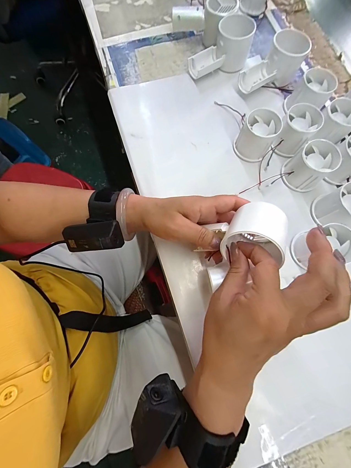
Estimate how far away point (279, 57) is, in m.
0.305
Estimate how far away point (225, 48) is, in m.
0.310
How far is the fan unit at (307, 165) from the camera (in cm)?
29.0
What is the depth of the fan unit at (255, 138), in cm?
30.4
